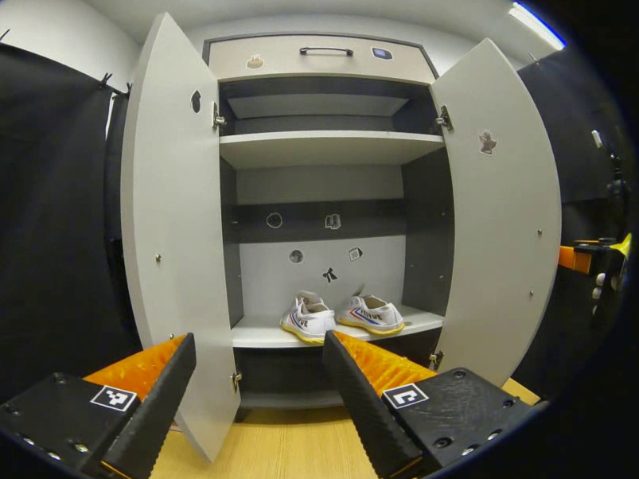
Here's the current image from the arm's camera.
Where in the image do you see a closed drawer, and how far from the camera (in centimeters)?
(322, 56), 39.1 centimetres
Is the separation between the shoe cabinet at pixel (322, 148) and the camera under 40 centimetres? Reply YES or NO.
NO
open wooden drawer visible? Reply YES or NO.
NO
